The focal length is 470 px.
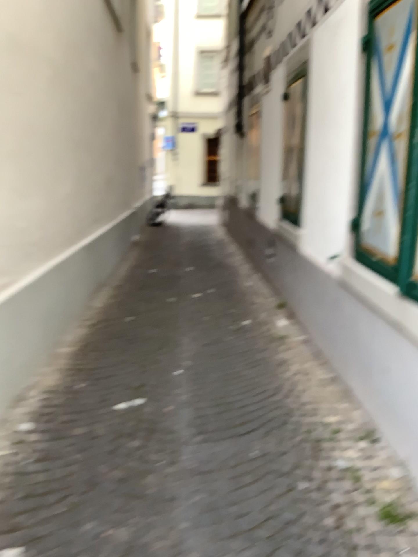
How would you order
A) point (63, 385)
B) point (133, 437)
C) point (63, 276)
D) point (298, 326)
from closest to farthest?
point (133, 437)
point (63, 385)
point (63, 276)
point (298, 326)

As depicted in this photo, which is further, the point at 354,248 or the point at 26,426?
the point at 354,248

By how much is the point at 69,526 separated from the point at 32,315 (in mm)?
1616

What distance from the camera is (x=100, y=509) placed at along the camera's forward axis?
6.75ft

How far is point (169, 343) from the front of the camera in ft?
13.4

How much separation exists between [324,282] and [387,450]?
1.39 metres

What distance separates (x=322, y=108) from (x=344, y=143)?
0.70 m

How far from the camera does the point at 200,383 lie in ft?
10.9

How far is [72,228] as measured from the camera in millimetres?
4324

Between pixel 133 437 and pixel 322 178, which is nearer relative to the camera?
pixel 133 437

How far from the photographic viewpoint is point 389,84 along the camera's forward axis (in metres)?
2.36

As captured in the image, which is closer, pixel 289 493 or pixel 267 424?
pixel 289 493

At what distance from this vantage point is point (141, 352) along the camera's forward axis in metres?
3.85

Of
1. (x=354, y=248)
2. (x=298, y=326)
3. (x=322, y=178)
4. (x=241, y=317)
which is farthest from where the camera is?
(x=241, y=317)

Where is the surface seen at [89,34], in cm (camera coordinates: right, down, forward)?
(-122, -244, 475)

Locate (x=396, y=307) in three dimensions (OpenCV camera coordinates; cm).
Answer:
(91, 15, 230)

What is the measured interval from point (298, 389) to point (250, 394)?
333 millimetres

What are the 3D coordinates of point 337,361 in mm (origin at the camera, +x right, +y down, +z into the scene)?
(879, 582, 3244)

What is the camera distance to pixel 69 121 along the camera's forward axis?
414 centimetres

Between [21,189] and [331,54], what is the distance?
2.36 meters

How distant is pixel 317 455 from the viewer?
2453 mm

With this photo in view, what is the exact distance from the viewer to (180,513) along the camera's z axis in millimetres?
2061

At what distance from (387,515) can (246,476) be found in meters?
0.66
